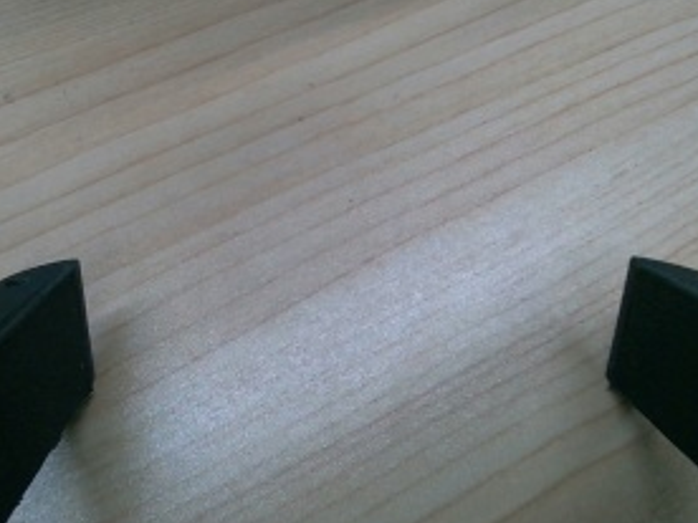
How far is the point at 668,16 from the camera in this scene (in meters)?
0.16

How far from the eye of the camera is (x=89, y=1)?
14.8 cm

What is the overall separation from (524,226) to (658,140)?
44mm

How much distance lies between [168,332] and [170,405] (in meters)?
0.01

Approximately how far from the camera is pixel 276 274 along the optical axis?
0.12 metres

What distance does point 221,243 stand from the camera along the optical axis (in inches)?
4.68

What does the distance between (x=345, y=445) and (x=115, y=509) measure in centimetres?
4.3

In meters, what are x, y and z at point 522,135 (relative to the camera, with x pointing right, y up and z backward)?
(0.042, 0.031, -0.140)

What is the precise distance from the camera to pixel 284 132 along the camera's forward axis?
13.4 centimetres

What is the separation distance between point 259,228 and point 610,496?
86mm

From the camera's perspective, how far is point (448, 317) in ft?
0.39

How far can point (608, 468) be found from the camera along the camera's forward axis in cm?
11.0

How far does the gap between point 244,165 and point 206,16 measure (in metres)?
0.05

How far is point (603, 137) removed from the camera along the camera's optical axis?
14.1 centimetres

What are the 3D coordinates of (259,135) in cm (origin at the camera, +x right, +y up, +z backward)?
(-2.2, 3.1, -13.3)

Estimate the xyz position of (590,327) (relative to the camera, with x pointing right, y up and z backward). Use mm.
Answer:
(50, -14, -121)

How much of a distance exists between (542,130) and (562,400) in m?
0.07

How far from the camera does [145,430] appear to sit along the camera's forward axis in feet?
0.33
